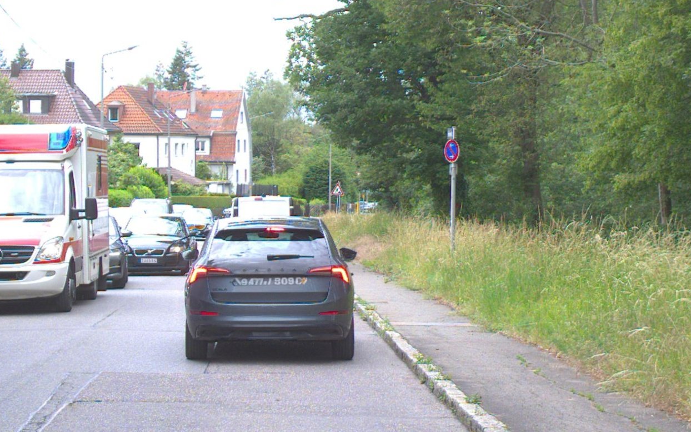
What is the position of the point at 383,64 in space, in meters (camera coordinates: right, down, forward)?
(1.12, -4.43, 56.29)

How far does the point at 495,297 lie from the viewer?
26025 millimetres

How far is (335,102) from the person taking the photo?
58298 mm

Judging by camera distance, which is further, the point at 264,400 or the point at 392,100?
the point at 392,100

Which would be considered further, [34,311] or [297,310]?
[34,311]

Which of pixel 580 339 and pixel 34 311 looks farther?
pixel 34 311

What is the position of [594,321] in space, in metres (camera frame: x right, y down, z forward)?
(2.48, 1.05, 19.06)

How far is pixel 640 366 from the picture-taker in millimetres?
15504

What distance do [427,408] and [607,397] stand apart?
1.42 m

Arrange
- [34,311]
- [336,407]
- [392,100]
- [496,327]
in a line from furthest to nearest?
1. [392,100]
2. [34,311]
3. [496,327]
4. [336,407]

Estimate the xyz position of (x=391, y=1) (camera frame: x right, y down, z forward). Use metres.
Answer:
(1.18, -5.46, 49.06)

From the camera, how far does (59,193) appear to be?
28792mm

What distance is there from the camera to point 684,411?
13.1 m

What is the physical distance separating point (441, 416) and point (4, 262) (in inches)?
544

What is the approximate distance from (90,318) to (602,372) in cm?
1140

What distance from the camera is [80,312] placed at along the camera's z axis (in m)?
27.6

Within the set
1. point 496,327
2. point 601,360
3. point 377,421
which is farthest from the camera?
point 496,327

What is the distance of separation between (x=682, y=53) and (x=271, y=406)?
14.3m

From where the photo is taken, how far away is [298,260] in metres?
18.3

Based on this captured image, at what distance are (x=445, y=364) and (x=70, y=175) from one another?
42.2ft

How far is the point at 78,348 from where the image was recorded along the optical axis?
20.4 metres

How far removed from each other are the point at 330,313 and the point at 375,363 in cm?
138

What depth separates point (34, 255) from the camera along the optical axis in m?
26.9
